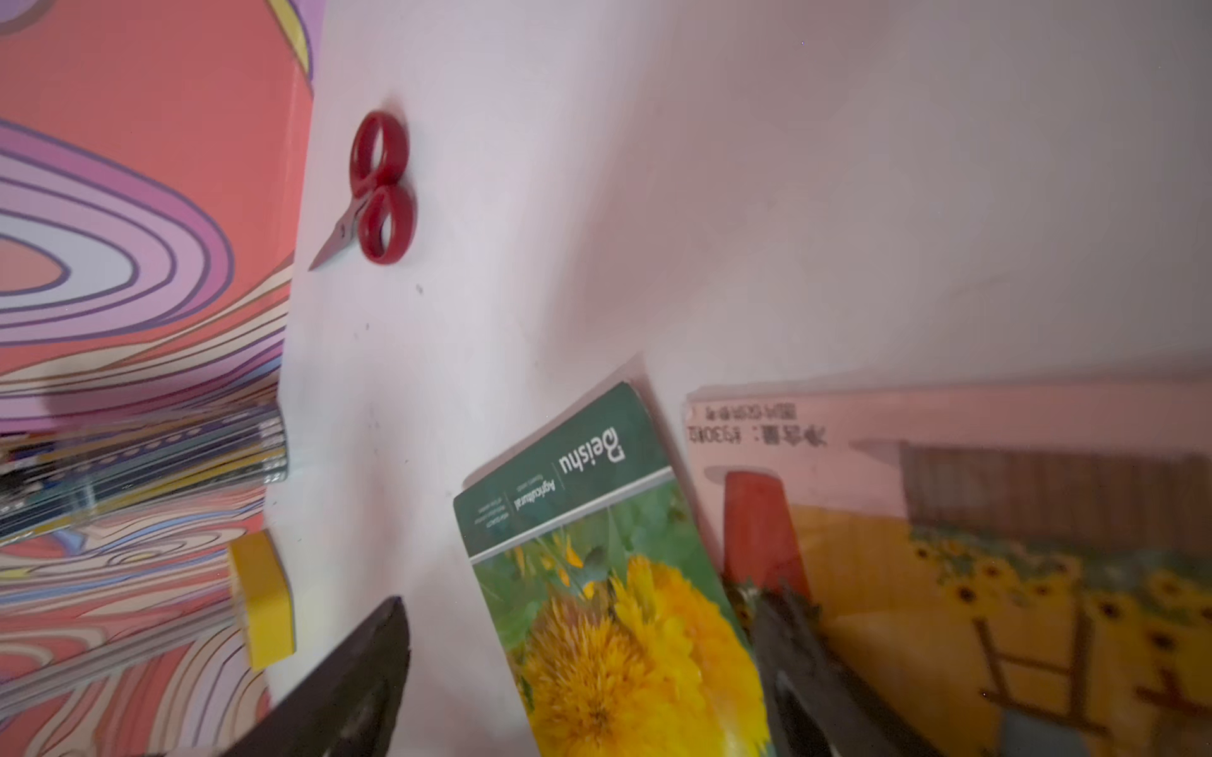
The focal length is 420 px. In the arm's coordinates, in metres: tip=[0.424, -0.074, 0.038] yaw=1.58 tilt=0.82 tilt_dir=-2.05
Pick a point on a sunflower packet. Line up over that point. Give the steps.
Sunflower packet: pixel (629, 655)
Where the gripper would land: (661, 568)
Gap right in the picture ≈ -0.011 m
Gap up in the picture ≈ -0.031 m
Picture right, in the arm's axes = (cos(yaw), sin(yaw)) = (cos(1.58), sin(1.58)) = (-0.009, 1.000)
Picture up, in the arm's axes = (-sin(yaw), cos(yaw)) = (-1.000, -0.009)
Move = gap right · picture right + gap up · picture up = -0.011 · (-0.009, 1.000) + (-0.031) · (-1.000, -0.009) = (0.031, -0.011) m
New position = tip + move = (0.424, -0.074) + (0.031, -0.011) = (0.455, -0.085) m
Distance to move = √(0.031² + (-0.011)²) = 0.033 m
Lined up before the move (within 0.02 m)? 0.033 ≥ 0.02, so no
